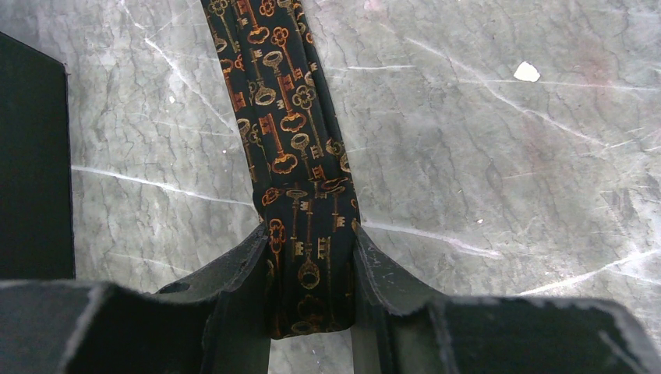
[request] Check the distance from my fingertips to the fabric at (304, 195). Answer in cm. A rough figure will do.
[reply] 2 centimetres
